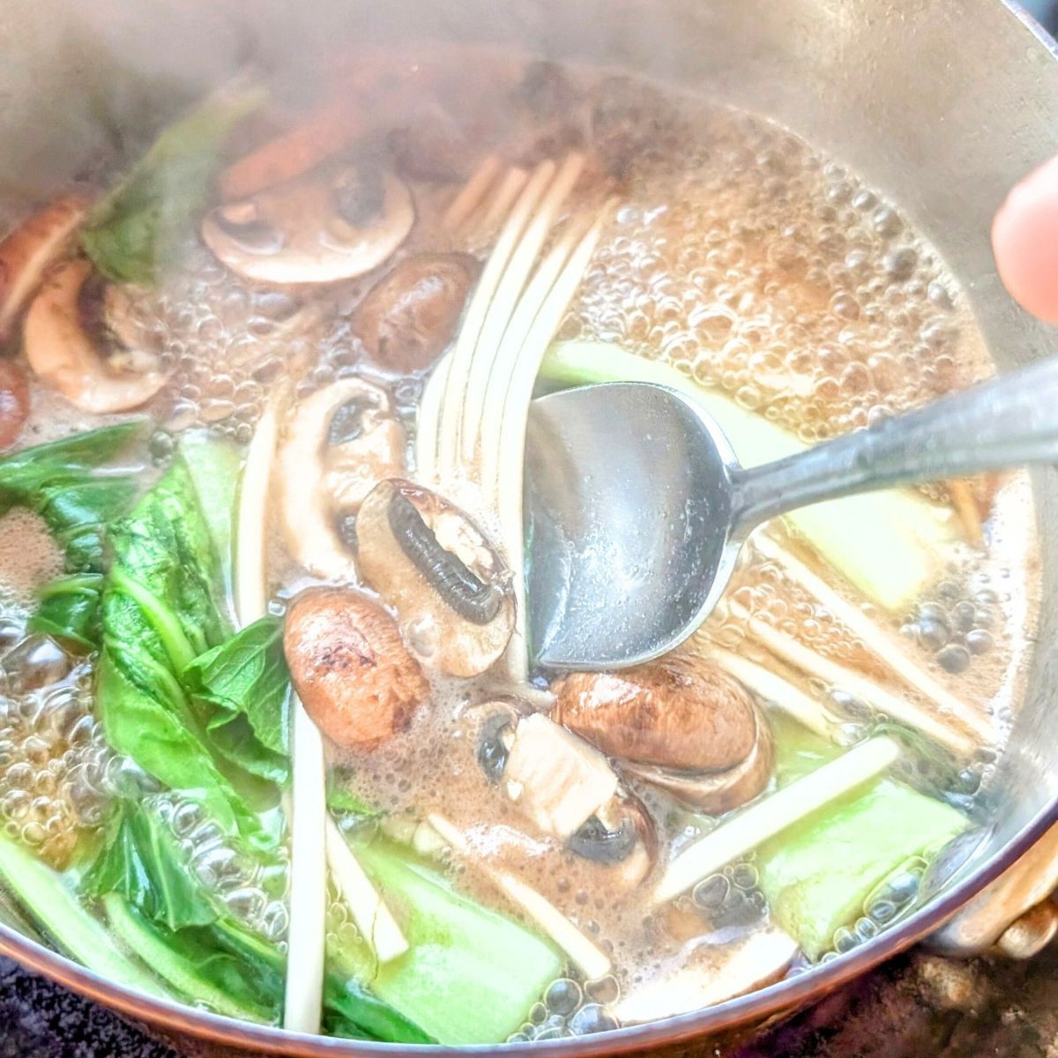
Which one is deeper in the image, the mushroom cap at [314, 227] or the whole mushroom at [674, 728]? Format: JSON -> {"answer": "mushroom cap"}
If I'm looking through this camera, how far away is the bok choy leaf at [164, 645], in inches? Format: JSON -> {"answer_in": 10.7}
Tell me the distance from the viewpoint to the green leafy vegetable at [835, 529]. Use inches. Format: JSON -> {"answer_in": 11.6}
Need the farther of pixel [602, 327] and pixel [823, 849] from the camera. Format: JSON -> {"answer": "pixel [602, 327]"}
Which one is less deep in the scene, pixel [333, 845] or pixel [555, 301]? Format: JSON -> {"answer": "pixel [333, 845]"}
